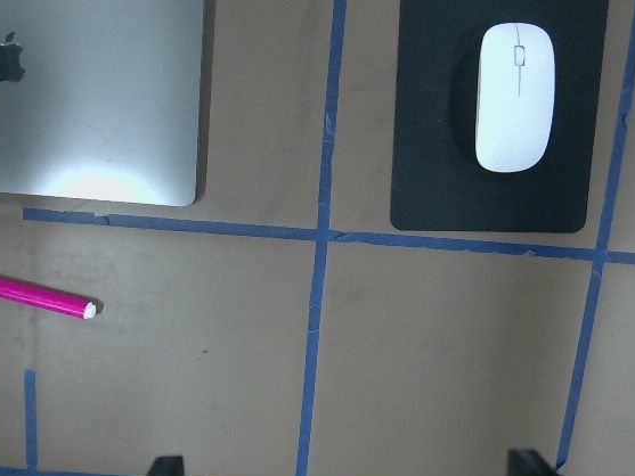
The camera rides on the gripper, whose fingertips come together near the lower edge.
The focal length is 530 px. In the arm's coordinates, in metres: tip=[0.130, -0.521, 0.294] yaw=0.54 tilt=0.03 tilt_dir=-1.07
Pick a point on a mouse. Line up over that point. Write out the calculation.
Mouse: at (514, 107)
Where the gripper would land: (319, 298)
Error right in the image ≈ 0.152 m
Error up in the image ≈ 0.152 m
Image right, in the arm's axes = (cos(yaw), sin(yaw)) = (cos(0.54), sin(0.54)) = (0.858, 0.514)
Image up, in the arm's axes = (-sin(yaw), cos(yaw)) = (-0.514, 0.858)
Move = error right × image right + error up × image up = 0.152 × (0.858, 0.514) + 0.152 × (-0.514, 0.858) = (0.052, 0.209) m
New position = tip + move = (0.130, -0.521) + (0.052, 0.209) = (0.182, -0.312) m
Distance to move = √(0.052² + 0.209²) = 0.215 m
Lined up already (within 0.02 m)? 0.215 ≥ 0.02, so no
